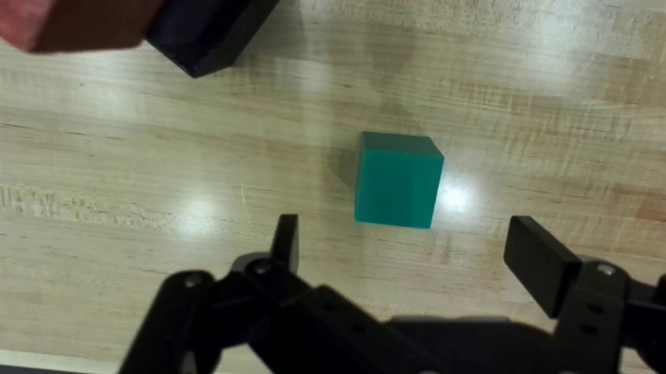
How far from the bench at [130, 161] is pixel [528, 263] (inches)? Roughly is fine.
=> Approximately 10 in
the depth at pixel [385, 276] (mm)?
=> Approximately 291 mm
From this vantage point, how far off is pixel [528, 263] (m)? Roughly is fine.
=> Approximately 0.14 m
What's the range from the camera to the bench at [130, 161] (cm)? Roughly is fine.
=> Approximately 26 cm
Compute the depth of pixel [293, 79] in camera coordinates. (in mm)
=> Approximately 240 mm
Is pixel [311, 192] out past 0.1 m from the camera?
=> Yes
